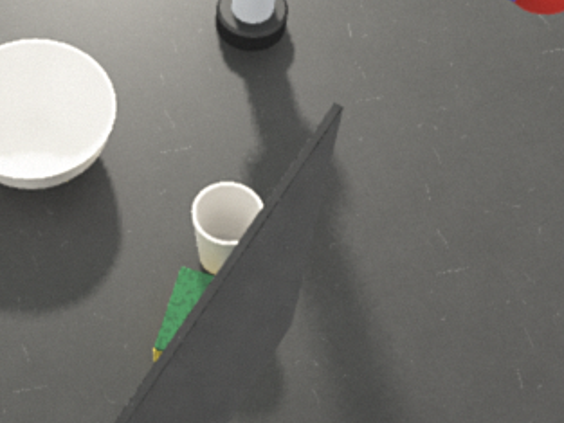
Estimate the distance from the camera to the surface at (523, 404). (in feet) Just the number. 4.6
Where along the depth axis is the cup at (222, 220), counting from the camera? (in feet) Just the number. 4.7
Depth estimate for the surface at (244, 202), please. (in feet) Just the number. 4.6
